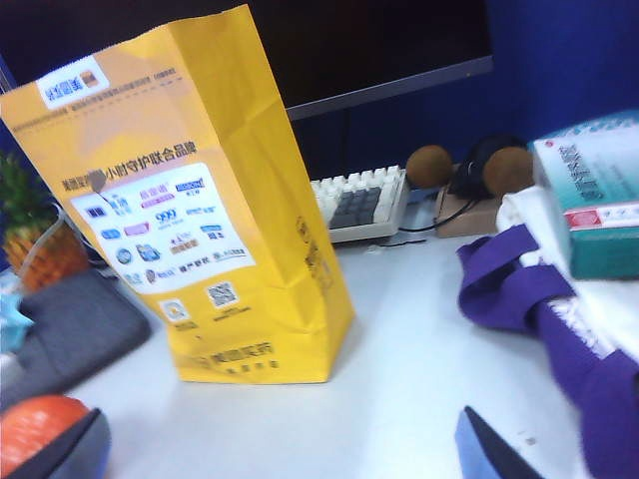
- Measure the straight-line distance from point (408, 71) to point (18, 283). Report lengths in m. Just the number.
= 0.657
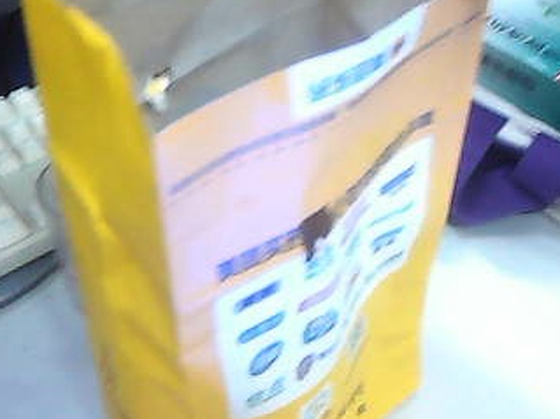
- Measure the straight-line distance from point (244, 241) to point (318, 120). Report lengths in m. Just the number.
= 0.046
